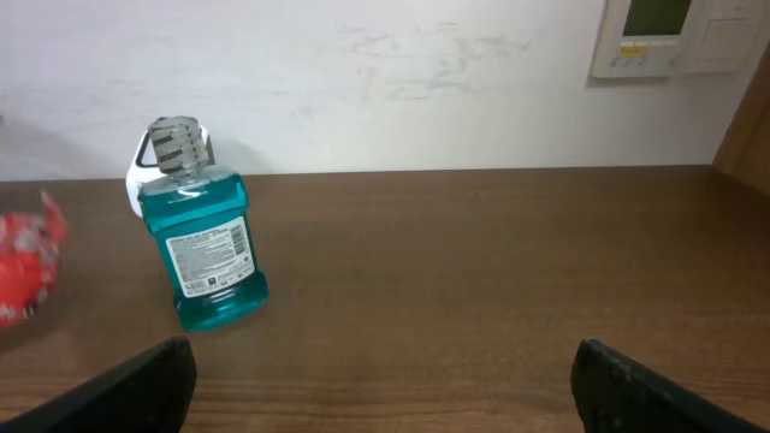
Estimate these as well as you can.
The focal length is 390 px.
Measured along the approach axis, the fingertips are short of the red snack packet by 172 millimetres.
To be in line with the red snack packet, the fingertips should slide 280 millimetres to the left.
